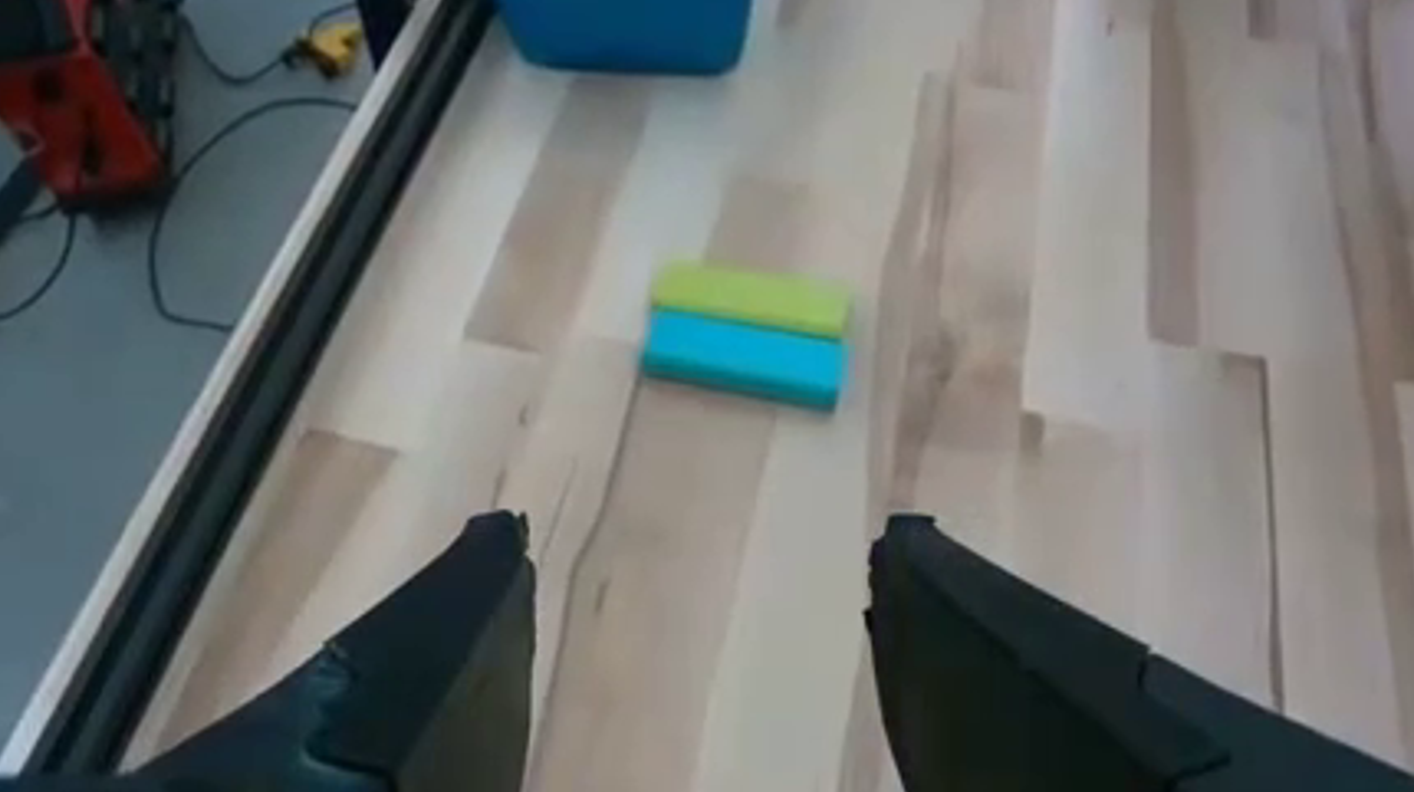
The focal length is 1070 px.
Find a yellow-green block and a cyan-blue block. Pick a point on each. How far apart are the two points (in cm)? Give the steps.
Yellow-green block: at (771, 300), depth: about 41.7 cm
Cyan-blue block: at (784, 366), depth: about 40.1 cm
Offset across the image: about 2.6 cm
Depth offset = 41.7 - 40.1 = 1.6 cm
Straight-line distance = sqrt(offset across the image^2 + depth offset^2) = sqrt(2.6^2 + 1.6^2) = 3.1 cm
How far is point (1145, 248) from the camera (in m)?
0.435
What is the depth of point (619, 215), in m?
0.465
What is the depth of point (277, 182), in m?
1.658
